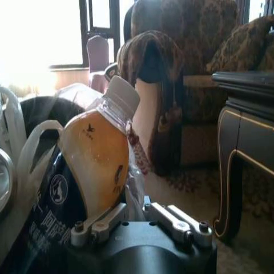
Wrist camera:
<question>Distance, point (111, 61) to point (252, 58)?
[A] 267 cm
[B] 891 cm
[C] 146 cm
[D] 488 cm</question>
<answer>A</answer>
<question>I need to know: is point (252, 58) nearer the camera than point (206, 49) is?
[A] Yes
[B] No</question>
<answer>A</answer>
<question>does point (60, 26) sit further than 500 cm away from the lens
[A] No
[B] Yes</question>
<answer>A</answer>
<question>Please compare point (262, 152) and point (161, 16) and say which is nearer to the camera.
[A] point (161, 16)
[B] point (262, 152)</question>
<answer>B</answer>
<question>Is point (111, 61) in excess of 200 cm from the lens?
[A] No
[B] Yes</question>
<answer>B</answer>
